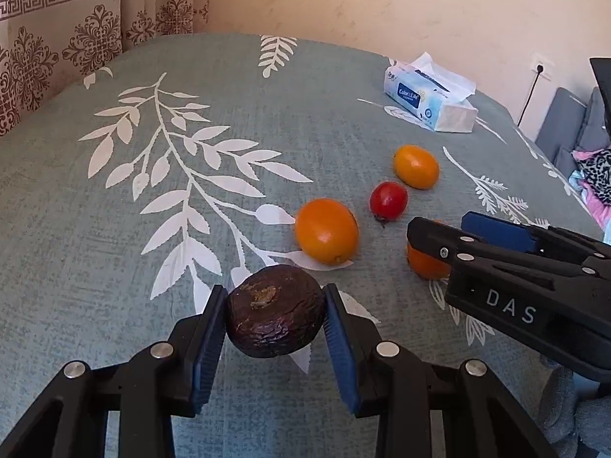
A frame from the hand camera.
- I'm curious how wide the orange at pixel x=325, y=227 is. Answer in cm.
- 3.7 cm
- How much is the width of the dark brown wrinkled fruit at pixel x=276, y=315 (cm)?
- 3.7 cm
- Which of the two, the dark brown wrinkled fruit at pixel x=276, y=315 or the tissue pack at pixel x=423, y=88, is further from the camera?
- the tissue pack
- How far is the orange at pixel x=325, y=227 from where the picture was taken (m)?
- 0.168 m
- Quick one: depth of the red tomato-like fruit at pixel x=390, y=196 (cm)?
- 20.3 cm
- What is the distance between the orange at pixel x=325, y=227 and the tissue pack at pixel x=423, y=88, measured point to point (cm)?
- 30.4 cm
